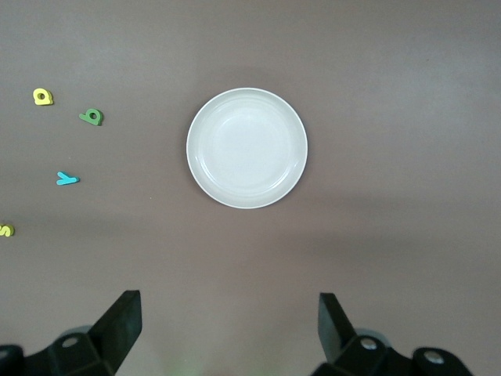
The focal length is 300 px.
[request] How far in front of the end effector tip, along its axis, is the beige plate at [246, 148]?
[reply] Looks like 0.364 m.
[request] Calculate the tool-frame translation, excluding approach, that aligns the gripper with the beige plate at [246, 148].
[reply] It's 0.004 m to the right and 0.087 m up in the gripper's frame.
